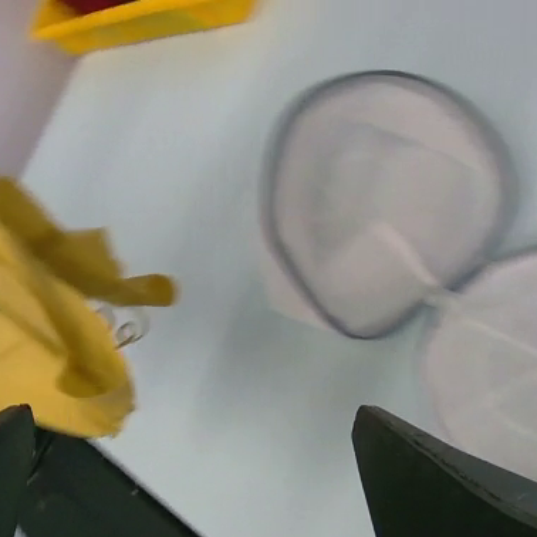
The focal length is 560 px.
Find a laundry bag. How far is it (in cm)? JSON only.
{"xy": [391, 199], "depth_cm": 38.2}
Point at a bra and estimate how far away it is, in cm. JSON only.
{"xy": [0, 306], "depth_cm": 21.1}
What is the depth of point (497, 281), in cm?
34.6
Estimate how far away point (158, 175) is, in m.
0.599
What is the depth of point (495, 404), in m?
0.330
